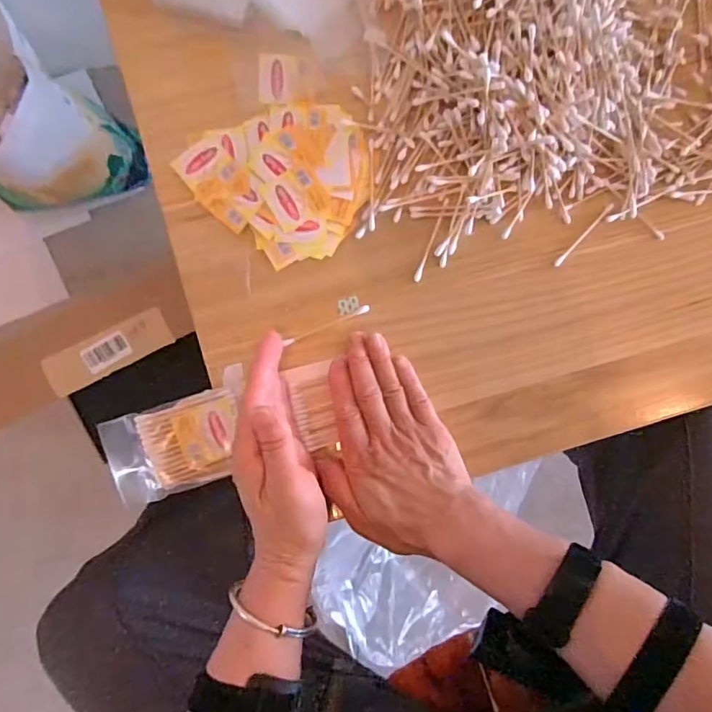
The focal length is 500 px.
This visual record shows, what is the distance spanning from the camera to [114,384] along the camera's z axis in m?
0.682

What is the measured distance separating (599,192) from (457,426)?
23.6cm

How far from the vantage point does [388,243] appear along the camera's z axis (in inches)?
16.31

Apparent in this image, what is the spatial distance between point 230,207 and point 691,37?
1.400 feet

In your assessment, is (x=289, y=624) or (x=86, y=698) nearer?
(x=289, y=624)

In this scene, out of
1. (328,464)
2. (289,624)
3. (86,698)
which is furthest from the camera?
(86,698)

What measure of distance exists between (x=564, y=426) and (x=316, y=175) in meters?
0.290

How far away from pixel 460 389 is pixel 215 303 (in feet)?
0.677

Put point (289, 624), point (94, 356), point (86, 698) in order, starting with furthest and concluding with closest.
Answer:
1. point (94, 356)
2. point (86, 698)
3. point (289, 624)

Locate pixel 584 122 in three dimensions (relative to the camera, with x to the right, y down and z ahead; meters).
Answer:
(0.183, -0.184, 0.389)

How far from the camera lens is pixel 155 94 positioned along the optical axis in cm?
43.5

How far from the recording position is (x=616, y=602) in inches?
10.99

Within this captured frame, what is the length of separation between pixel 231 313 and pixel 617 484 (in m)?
0.389

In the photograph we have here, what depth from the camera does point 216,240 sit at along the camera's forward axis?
0.422 metres

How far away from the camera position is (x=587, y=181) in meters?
0.412

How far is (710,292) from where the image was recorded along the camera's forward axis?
0.418m

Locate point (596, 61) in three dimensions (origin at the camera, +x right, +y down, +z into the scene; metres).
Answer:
(0.192, -0.231, 0.389)

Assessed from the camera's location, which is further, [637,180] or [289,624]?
[637,180]

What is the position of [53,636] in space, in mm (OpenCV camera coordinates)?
(-259, 247, 458)

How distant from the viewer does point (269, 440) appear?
325 mm

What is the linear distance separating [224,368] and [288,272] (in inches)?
3.62

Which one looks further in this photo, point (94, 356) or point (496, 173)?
point (94, 356)

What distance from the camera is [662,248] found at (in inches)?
16.30
